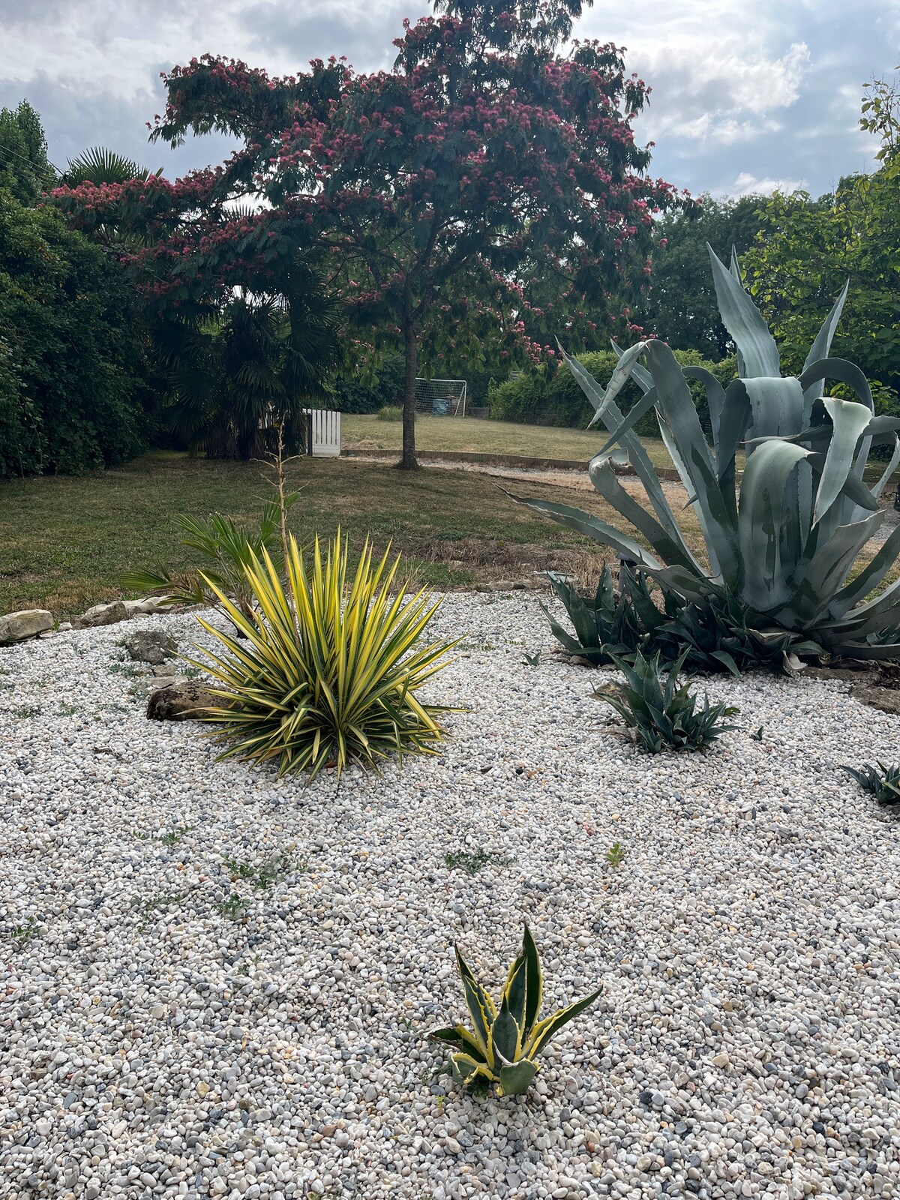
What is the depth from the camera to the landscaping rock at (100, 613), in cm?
582.4
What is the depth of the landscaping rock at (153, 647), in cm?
482.4
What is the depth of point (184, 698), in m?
3.988
